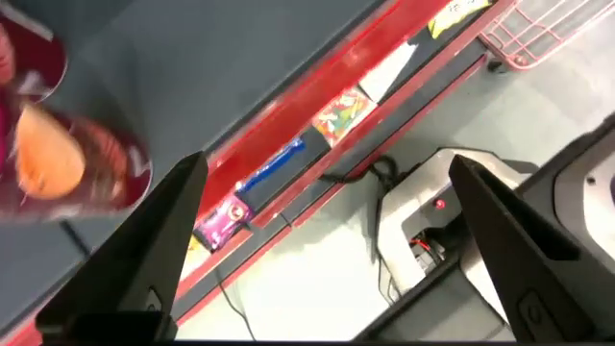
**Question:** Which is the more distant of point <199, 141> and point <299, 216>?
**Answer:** point <299, 216>

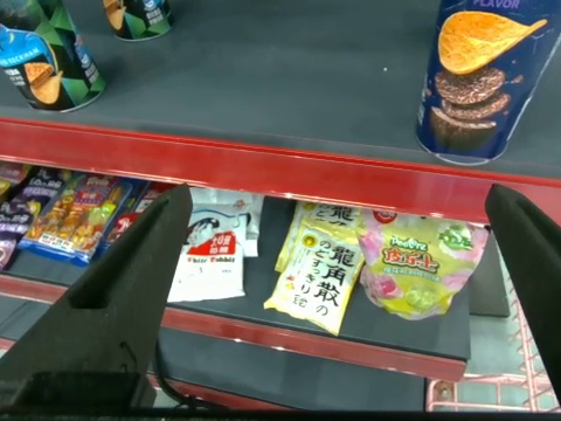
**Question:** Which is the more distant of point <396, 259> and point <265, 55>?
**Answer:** point <396, 259>

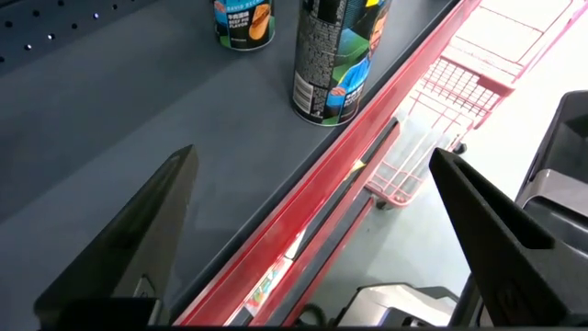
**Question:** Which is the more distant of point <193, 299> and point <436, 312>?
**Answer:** point <436, 312>

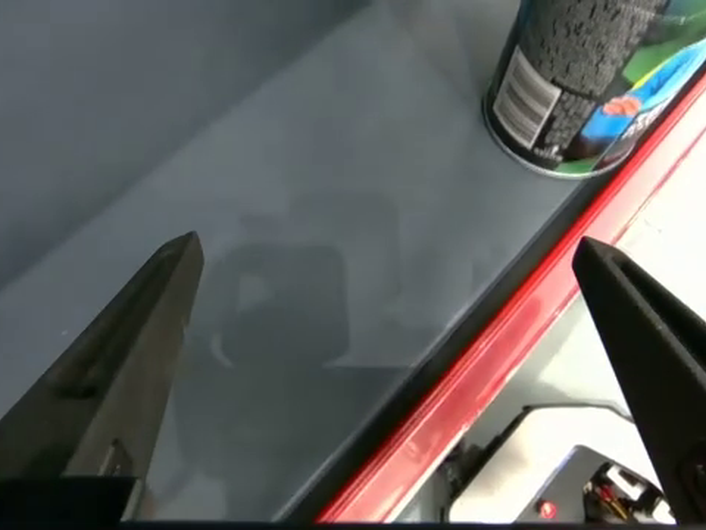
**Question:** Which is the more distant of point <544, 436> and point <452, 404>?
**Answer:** point <544, 436>

